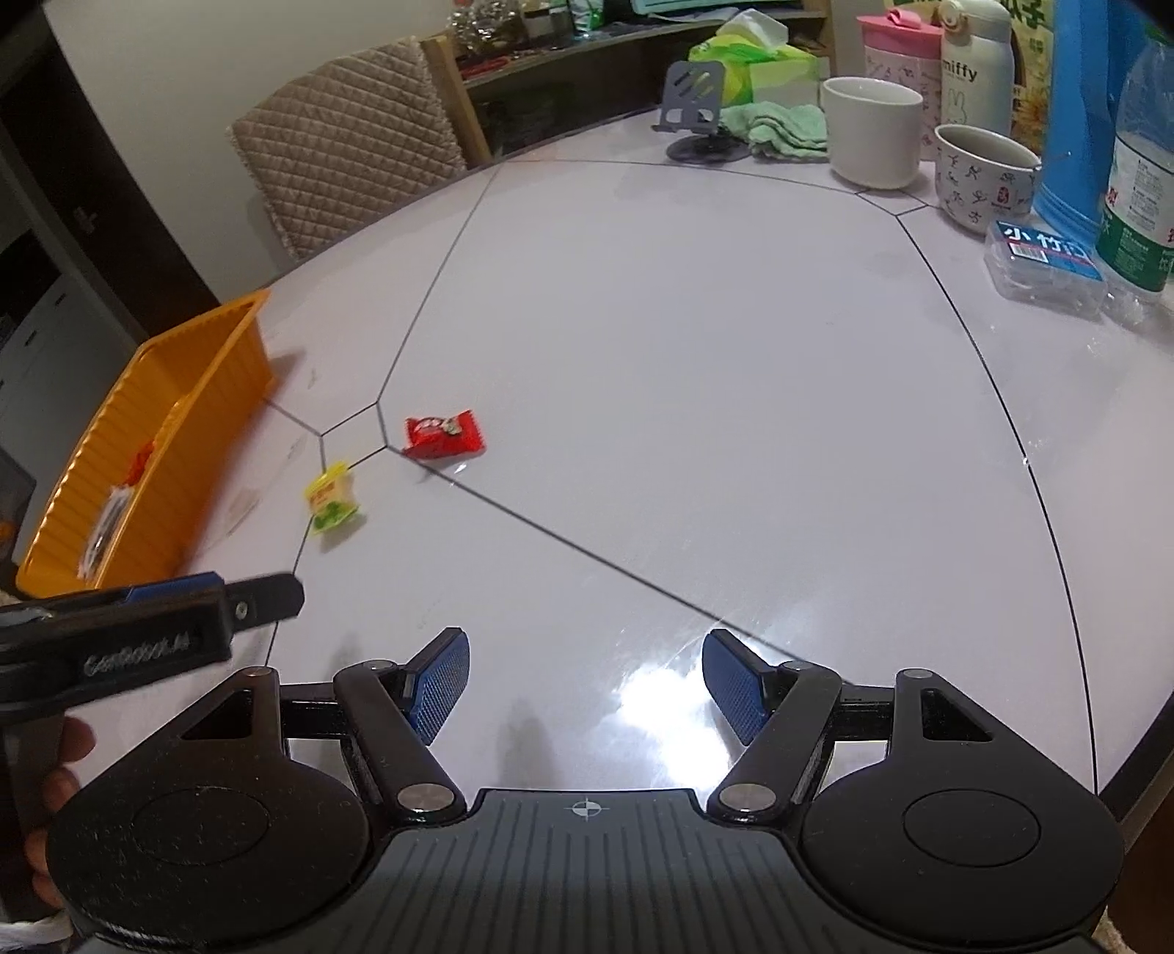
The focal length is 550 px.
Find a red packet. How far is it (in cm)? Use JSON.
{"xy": [445, 434], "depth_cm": 27.7}
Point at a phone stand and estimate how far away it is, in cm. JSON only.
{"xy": [693, 95], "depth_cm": 38.4}
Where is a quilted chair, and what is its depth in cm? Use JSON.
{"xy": [352, 131], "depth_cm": 85.2}
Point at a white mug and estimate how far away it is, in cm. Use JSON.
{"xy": [872, 131], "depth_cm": 30.2}
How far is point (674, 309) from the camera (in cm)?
31.3
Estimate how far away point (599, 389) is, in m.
0.290
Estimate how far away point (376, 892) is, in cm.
4.0
